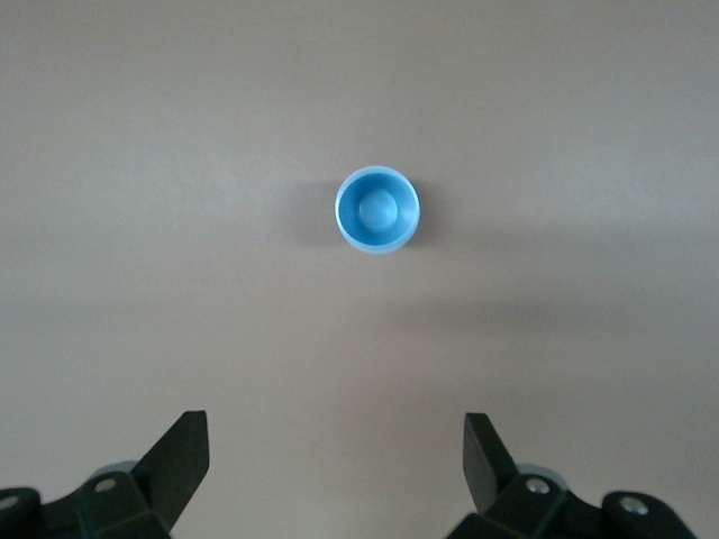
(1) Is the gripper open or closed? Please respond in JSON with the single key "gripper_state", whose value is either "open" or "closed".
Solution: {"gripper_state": "open"}
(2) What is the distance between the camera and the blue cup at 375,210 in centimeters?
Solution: Around 50.8 cm.
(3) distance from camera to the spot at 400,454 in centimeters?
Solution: It's 55.1 cm away.
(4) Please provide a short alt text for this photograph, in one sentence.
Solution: A small round container rests on a plain pale surface in front of a robotic gripper.
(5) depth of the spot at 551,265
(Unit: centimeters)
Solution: I'd say 51.5 cm.
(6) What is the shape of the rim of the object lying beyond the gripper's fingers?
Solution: Circular
